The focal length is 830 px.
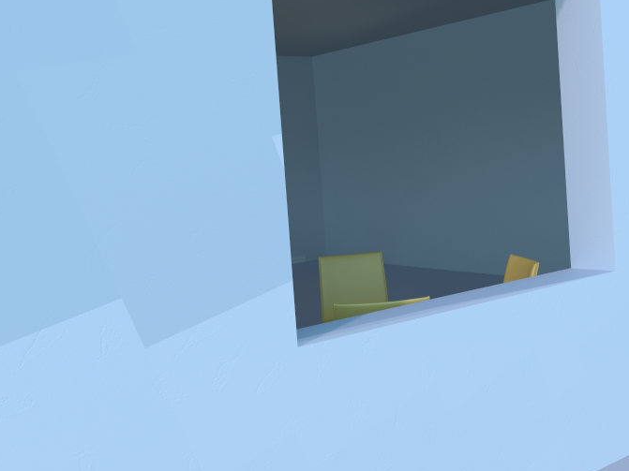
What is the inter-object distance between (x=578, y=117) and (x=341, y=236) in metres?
6.94

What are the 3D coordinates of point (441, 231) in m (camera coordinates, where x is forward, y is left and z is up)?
(8.55, -1.31, 0.04)

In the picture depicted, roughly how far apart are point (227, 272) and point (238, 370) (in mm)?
251

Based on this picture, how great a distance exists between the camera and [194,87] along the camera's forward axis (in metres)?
2.03

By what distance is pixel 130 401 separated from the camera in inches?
77.2

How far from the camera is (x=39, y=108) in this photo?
1813mm

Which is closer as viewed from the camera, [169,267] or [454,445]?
[169,267]

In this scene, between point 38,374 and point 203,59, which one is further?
point 203,59

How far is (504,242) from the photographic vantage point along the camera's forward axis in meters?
7.82

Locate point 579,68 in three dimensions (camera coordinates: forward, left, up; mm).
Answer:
(3130, -1016, 639)

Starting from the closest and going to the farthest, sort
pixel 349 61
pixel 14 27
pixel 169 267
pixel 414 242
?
pixel 14 27, pixel 169 267, pixel 414 242, pixel 349 61

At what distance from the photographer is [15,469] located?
1.81 metres

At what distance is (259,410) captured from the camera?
7.13 ft

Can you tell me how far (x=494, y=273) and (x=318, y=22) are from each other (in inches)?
115

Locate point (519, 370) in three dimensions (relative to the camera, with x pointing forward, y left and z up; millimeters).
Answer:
(2791, -689, -452)

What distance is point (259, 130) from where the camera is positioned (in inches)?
84.6

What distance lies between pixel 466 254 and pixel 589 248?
5.10 m

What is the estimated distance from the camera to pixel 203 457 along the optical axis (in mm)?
2081

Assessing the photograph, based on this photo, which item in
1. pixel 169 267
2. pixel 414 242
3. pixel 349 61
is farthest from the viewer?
pixel 349 61

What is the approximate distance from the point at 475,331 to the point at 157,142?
1.24 meters

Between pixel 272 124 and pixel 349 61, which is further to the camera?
pixel 349 61

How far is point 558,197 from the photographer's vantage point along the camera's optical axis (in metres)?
7.23

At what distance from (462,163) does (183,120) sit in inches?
253
